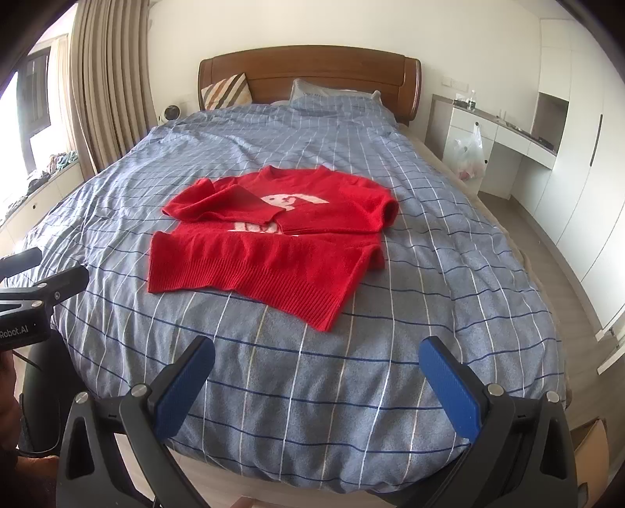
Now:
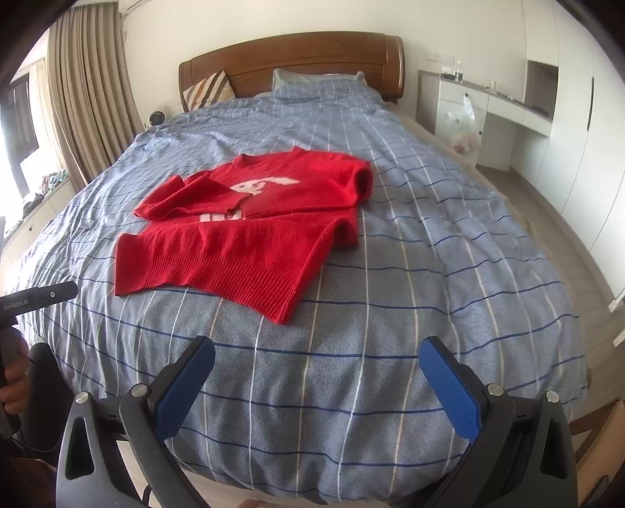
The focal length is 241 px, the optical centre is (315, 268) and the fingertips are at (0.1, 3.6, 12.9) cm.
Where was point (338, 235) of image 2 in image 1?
[371, 259]
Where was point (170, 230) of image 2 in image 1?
[210, 235]
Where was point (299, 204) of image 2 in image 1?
[330, 224]
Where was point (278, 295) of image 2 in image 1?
[321, 307]
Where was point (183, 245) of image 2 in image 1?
[224, 252]
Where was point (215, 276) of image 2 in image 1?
[259, 284]
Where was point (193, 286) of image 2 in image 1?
[238, 292]
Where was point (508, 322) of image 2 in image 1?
[502, 341]
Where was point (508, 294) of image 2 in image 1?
[502, 319]
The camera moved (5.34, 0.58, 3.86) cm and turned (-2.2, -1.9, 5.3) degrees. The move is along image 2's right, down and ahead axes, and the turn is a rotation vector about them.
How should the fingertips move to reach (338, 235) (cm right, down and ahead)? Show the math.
In image 1: (371, 259)
Lens distortion: small
Without the rotation = (371, 259) rotated by (2.2, 1.9, -5.3) degrees = (378, 244)
Shift in x = 378 - 338 = 40 px
Pixels from centre = 378 - 315 = 63 px
Depth = (focal length * move right - pixels from centre * move ahead) / shift = (241 * 5.34 - 63 * 3.86) / 40 = (1286.94 - 243.18) / 40 = 1043.76 / 40 = 26.1 cm
Right of the camera = (x - centre x) * depth / focal length = (338 - 315) * 26.1 / 241 = 2.5 cm
Down from the camera = (y - centre y) * depth / focal length = (235 - 268) * 26.1 / 241 = -3.6 cm
From the fingertips = (right, down, depth) - fingertips = (2.5, -3.6, 26.1) - (0.1, 3.6, 12.9) = (2.4, -7.2, 13.2) cm
Between the fingers? no
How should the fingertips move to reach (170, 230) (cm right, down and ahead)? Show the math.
In image 1: (210, 235)
Lens distortion: too large to triangulate
Estimated depth: about 27.8 cm
Right of the camera: about -19.5 cm
Down from the camera: about -5.1 cm
From the fingertips = (right, down, depth) - fingertips = (-19.5, -5.1, 27.8) - (0.1, 3.6, 12.9) = (-19.6, -8.7, 14.9) cm
Between the fingers? no
